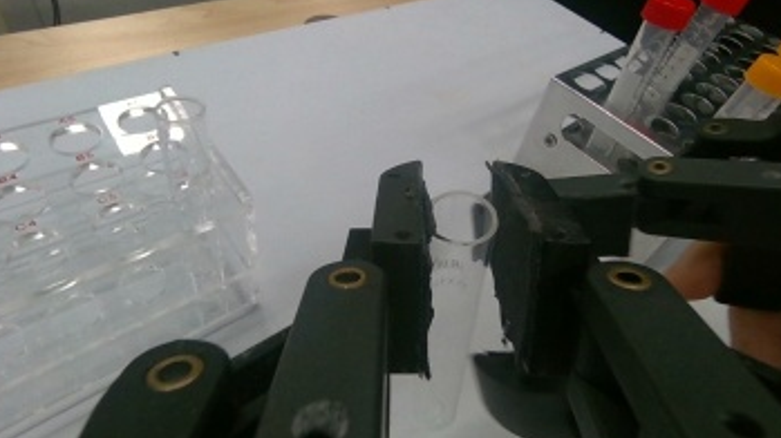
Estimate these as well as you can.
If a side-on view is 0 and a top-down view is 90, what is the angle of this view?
48 degrees
